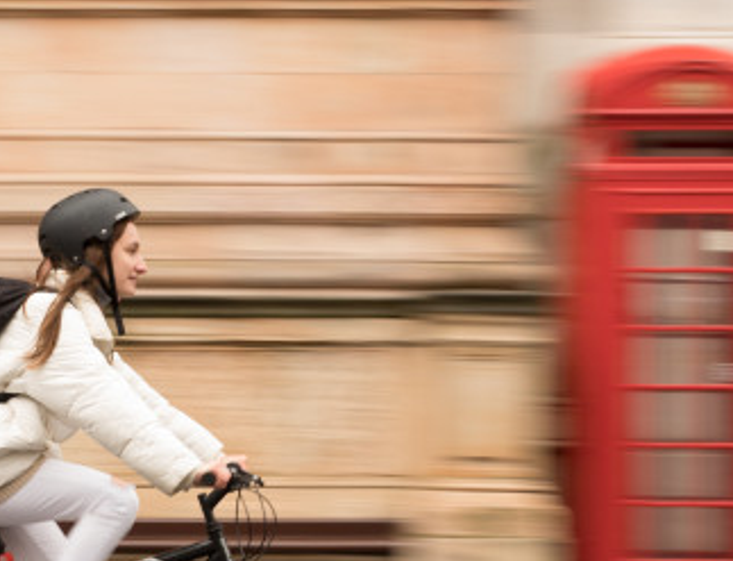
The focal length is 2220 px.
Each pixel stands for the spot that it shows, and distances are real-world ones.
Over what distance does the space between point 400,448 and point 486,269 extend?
801 mm

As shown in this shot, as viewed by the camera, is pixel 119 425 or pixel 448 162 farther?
pixel 448 162

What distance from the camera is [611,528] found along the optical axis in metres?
8.94

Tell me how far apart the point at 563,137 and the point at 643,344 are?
1.49 m

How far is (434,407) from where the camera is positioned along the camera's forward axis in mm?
8894

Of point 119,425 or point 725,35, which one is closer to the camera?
point 119,425

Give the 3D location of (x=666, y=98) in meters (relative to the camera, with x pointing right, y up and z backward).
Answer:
(1.18, 0.71, -8.88)

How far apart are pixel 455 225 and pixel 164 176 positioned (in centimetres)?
121

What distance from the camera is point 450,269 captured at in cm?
892

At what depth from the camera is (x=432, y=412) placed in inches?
350

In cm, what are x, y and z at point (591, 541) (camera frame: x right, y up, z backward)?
(90, -105, -897)

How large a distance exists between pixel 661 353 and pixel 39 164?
8.70ft

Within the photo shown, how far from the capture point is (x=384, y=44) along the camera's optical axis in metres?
9.29

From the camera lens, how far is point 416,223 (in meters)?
9.04

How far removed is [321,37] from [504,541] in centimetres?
225

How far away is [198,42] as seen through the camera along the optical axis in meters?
9.27

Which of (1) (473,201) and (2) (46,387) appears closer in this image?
(2) (46,387)

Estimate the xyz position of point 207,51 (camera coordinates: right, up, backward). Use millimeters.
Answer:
(-662, 954, -9264)

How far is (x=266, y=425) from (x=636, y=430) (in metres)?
1.48

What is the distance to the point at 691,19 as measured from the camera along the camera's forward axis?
10.3 metres

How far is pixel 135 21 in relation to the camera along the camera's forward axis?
9282mm
